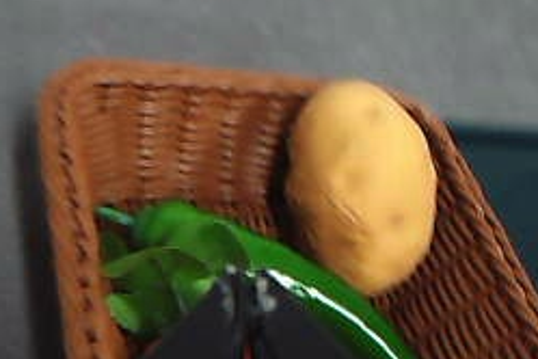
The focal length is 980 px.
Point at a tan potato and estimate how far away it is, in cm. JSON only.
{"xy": [364, 178], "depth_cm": 40.5}
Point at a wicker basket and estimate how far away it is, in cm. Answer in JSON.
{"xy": [137, 135], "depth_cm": 42.6}
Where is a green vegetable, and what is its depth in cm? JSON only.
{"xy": [184, 243], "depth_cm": 36.7}
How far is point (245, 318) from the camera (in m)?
0.113
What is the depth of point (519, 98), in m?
0.619
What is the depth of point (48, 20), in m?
0.519
